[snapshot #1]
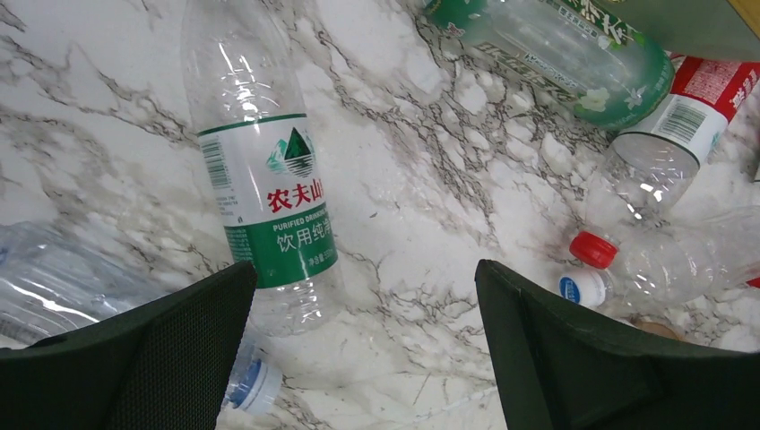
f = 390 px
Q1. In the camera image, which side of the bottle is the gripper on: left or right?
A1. right

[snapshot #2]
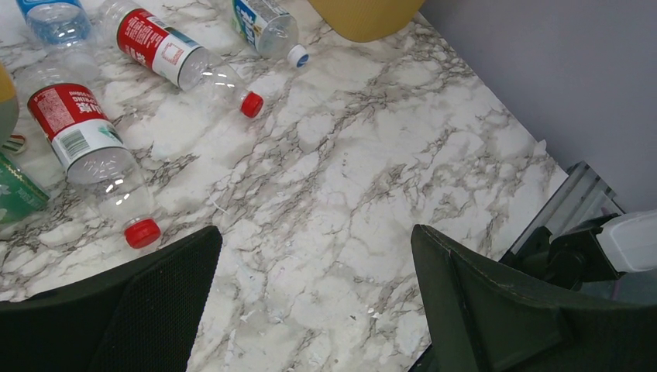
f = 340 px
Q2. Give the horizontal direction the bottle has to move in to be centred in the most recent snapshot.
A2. right

